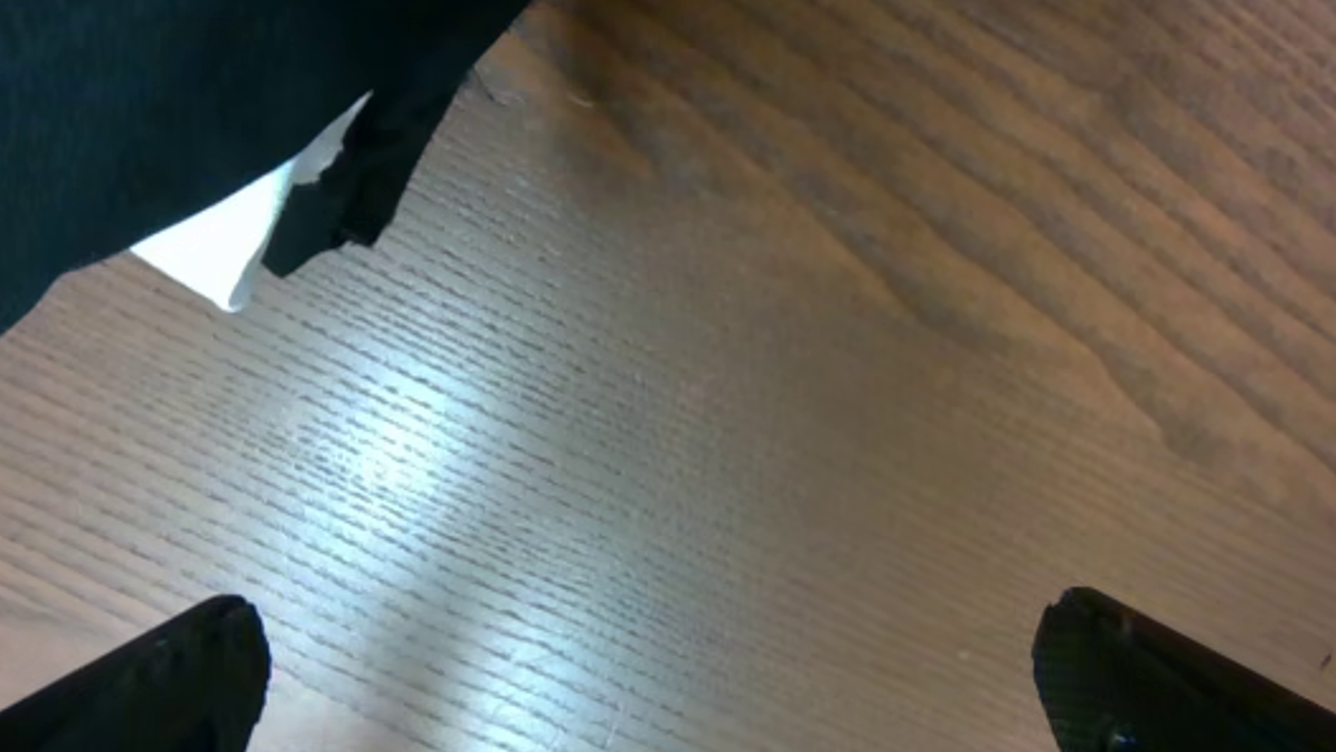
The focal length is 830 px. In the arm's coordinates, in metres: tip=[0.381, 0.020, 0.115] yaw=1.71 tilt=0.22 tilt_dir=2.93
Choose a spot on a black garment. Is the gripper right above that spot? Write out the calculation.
Black garment: at (107, 41)
Spot straight below the gripper: (614, 353)
Error right in the image: about -0.064 m
Error up in the image: about 0.067 m
Image right, in the arm's axes = (cos(yaw), sin(yaw)) = (cos(1.71), sin(1.71)) = (-0.139, 0.990)
Image up, in the arm's axes = (-sin(yaw), cos(yaw)) = (-0.990, -0.139)
Move = error right * image right + error up * image up = -0.064 * (-0.139, 0.990) + 0.067 * (-0.990, -0.139) = (-0.057, -0.073) m
New position = tip + move = (0.381, 0.020) + (-0.057, -0.073) = (0.324, -0.053) m
Length of the move = sqrt((-0.057)^2 + (-0.073)^2) = 0.093 m
Lined up (within 0.02 m)? 0.093 >= 0.02, so no
